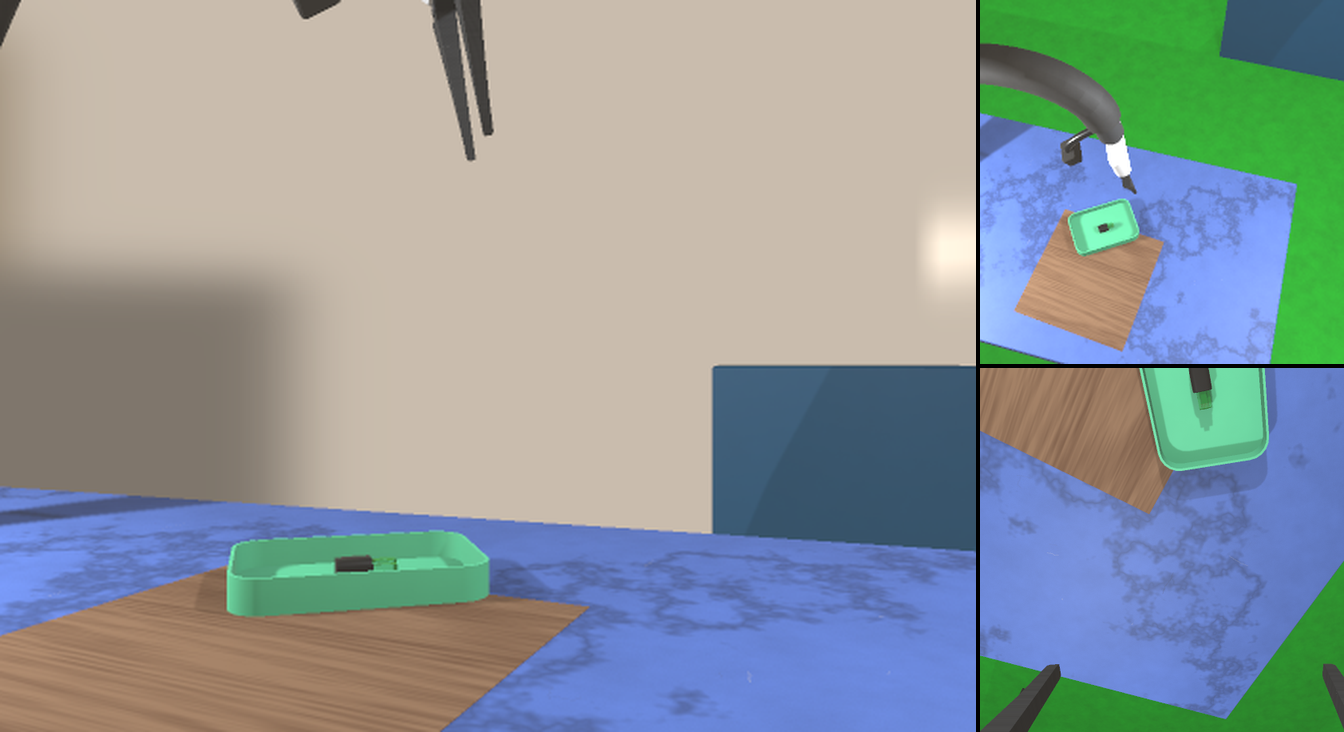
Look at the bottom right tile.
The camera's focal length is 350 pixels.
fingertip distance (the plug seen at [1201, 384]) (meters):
0.257
